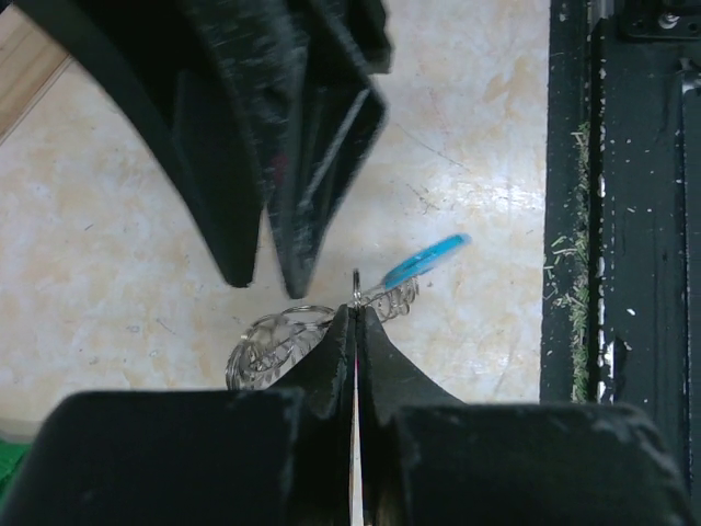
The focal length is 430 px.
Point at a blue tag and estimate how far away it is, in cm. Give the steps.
Position in the image: (422, 262)
Opposite edges: (381, 283), (470, 237)
Apparent size = sqrt((470 - 381)**2 + (283 - 237)**2) = 100 px
Physical size ~ 7.7 cm
Depth = focal length * physical size / apparent size = 430 * 7.7 / 100 = 33.1 cm
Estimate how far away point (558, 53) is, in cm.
36.5
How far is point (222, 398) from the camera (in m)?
0.03
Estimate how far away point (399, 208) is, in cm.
33.4
